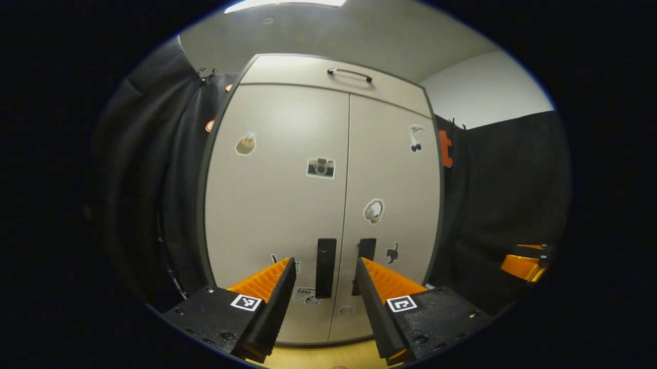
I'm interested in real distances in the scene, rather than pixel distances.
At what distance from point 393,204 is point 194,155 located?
75.0 centimetres

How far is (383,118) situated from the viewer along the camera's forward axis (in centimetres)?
31.6

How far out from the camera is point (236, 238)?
231 millimetres

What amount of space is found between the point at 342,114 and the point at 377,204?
0.683 ft

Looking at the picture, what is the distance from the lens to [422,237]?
308mm

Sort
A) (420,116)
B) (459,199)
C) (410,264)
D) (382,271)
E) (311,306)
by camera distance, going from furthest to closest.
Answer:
(459,199)
(420,116)
(410,264)
(311,306)
(382,271)

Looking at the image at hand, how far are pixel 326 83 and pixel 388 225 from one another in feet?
1.210

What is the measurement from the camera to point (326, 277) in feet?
0.839

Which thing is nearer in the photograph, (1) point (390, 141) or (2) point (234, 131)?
(2) point (234, 131)

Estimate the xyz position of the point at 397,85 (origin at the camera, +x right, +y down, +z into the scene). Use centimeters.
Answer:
(19.3, -32.5, 34.8)

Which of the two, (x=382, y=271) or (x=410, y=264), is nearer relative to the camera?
(x=382, y=271)

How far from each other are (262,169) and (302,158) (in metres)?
0.071

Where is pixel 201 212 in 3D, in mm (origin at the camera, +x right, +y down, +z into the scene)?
(-220, 50, 219)

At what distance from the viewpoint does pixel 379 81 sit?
0.335m

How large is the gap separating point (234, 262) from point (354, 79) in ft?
1.690

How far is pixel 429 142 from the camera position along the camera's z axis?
344mm

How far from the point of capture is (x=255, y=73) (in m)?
0.268

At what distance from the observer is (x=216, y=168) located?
0.770 feet

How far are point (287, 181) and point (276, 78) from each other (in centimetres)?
27.3

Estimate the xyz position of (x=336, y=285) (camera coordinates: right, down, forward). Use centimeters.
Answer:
(1.5, 21.1, 25.9)

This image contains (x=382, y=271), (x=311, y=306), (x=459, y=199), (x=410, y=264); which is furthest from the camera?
(x=459, y=199)

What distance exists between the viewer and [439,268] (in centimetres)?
56.8
